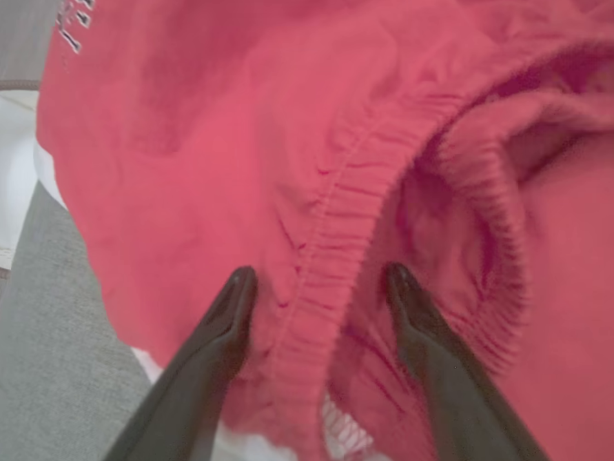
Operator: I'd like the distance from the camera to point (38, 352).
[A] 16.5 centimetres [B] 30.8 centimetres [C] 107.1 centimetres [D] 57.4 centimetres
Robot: A
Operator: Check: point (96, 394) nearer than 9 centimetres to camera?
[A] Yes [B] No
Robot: B
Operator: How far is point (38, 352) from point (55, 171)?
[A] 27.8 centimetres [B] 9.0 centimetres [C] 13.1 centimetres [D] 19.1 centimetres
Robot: B
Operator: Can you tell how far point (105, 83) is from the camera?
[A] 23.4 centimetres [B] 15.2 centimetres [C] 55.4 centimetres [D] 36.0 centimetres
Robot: B
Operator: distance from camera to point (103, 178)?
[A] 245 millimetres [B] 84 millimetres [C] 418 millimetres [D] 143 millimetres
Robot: D
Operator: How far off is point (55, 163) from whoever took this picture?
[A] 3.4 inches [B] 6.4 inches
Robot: B
